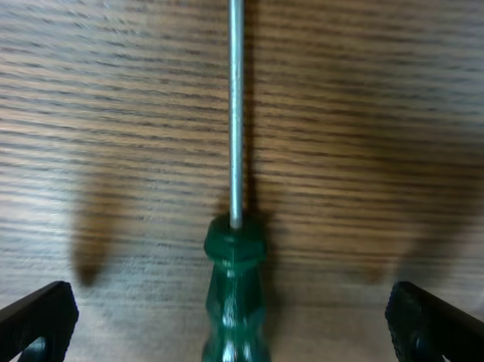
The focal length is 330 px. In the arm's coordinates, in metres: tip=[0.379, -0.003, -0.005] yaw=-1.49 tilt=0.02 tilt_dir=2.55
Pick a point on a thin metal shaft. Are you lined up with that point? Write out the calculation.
Thin metal shaft: at (237, 167)
Going straight down, the gripper lands at: (232, 297)
Error right in the image ≈ 0.000 m
Error up in the image ≈ 0.040 m
Image right, in the arm's axes = (cos(yaw), sin(yaw)) = (cos(-1.49), sin(-1.49)) = (0.081, -0.997)
Image up, in the arm's axes = (-sin(yaw), cos(yaw)) = (0.997, 0.081)
Move = error right · image right + error up · image up = 0.000 · (0.081, -0.997) + 0.040 · (0.997, 0.081) = (0.040, 0.003) m
Target = tip + move = (0.379, -0.003) + (0.040, 0.003) = (0.419, 0.000) m
Distance to move = √(0.040² + 0.003²) = 0.040 m
Lined up (within 0.02 m)? 0.040 ≥ 0.02, so no
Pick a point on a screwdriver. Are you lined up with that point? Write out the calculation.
Screwdriver: at (235, 242)
Going straight down, the gripper lands at: (232, 297)
Error right in the image ≈ 0.000 m
Error up in the image ≈ 0.025 m
Image right, in the arm's axes = (cos(yaw), sin(yaw)) = (cos(-1.49), sin(-1.49)) = (0.081, -0.997)
Image up, in the arm's axes = (-sin(yaw), cos(yaw)) = (0.997, 0.081)
Move = error right · image right + error up · image up = 0.000 · (0.081, -0.997) + 0.025 · (0.997, 0.081) = (0.025, 0.002) m
Target = tip + move = (0.379, -0.003) + (0.025, 0.002) = (0.404, -0.001) m
Distance to move = √(0.025² + 0.002²) = 0.025 m
Lined up (within 0.02 m)? 0.025 ≥ 0.02, so no
